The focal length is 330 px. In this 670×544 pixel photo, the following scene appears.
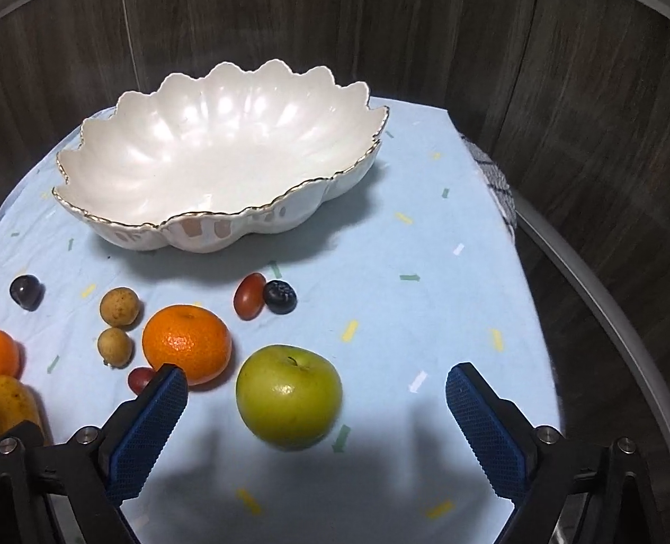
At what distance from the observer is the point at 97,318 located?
17.9 centimetres

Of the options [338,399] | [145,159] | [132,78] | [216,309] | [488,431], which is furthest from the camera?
[132,78]

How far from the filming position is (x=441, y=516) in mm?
123

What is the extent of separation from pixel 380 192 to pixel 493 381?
0.179 m

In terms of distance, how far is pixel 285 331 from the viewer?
188mm

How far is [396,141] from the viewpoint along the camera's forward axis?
0.335 meters

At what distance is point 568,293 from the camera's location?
34.3 cm

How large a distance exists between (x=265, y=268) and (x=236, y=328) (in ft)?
0.160

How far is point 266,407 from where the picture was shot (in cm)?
12.3

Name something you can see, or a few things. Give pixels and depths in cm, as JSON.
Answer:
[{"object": "round green apple", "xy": [289, 395], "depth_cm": 12.3}]

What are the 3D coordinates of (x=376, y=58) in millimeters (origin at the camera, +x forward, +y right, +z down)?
(535, 86, -415)

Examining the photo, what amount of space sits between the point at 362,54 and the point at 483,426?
0.696 meters

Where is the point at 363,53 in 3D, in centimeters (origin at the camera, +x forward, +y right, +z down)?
(56.5, 6.5, -45.1)

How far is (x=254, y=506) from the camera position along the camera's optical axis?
123 mm

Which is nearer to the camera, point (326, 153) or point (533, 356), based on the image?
point (533, 356)

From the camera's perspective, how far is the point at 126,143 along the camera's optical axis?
10.61 inches

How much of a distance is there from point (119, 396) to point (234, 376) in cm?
7.3

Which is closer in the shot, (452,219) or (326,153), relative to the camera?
(452,219)
